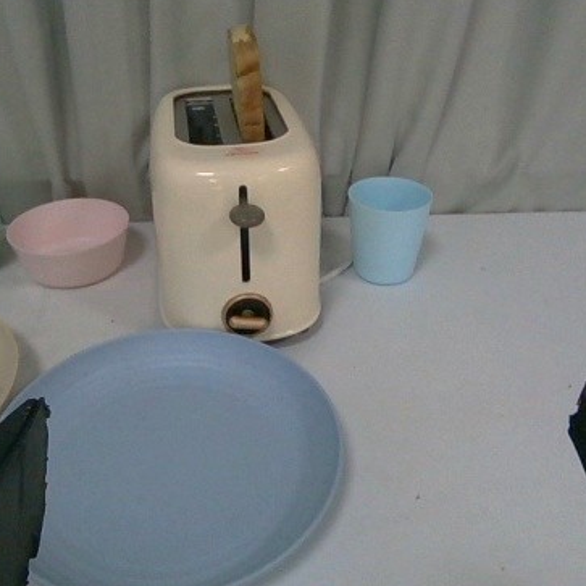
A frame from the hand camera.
Question for the scene: gripper goes 9cm ahead in its facing direction — is the blue plate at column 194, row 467 still beyond it?
1) No 2) Yes
2

Report the horizontal and vertical correction that brings the gripper in line with the blue plate.
1) left 3cm, up 26cm 2) right 3cm, up 26cm 3) right 3cm, down 26cm 4) left 3cm, down 26cm
4

